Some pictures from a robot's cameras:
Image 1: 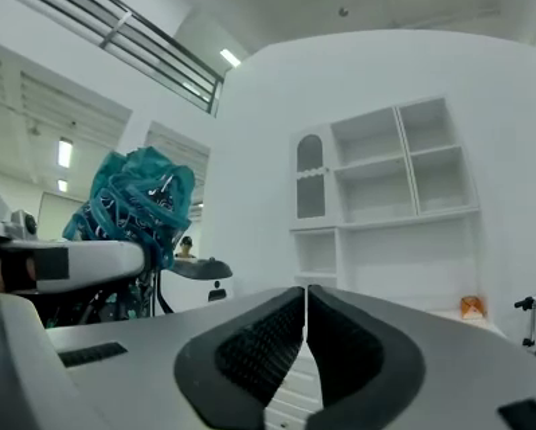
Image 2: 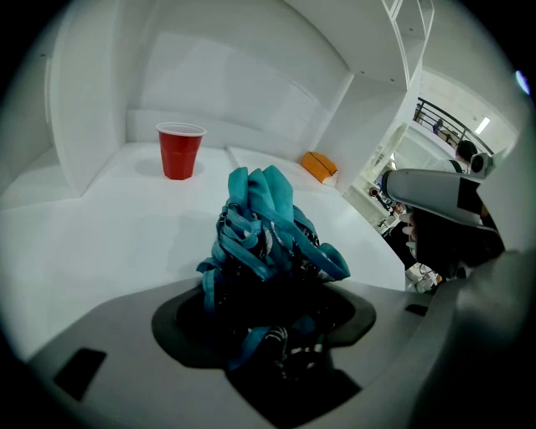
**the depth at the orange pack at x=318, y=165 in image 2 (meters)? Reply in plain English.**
Looking through the camera, the orange pack at x=318, y=165 in image 2 is about 0.47m away.

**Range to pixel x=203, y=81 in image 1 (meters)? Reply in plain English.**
The range from the camera to pixel x=203, y=81 in image 1 is 2.73m.

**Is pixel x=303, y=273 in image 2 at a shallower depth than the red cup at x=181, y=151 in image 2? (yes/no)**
Yes.

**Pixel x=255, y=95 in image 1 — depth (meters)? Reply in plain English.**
From where the picture was taken, pixel x=255, y=95 in image 1 is about 2.11m away.

